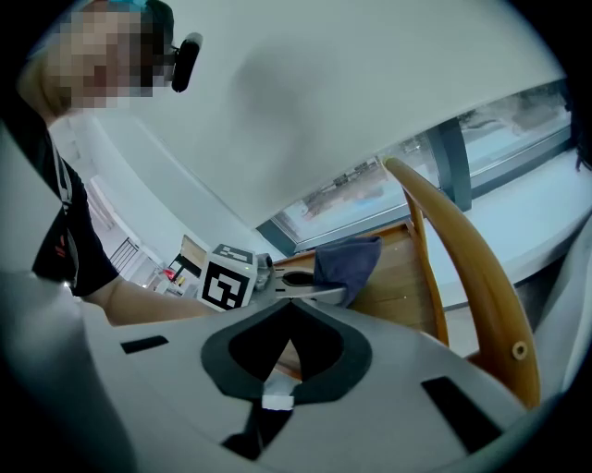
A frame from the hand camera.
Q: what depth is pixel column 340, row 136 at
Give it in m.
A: The depth is 0.323 meters.
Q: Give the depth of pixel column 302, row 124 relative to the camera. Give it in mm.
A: Pixel column 302, row 124 sits about 332 millimeters away.
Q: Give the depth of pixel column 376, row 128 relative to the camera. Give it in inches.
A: Estimated at 10.9 inches.
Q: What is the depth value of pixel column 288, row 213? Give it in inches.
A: I'd say 39.6 inches.
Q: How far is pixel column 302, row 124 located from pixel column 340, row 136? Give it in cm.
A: Close to 11.3 centimeters.
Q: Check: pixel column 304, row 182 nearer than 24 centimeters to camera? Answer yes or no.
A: no
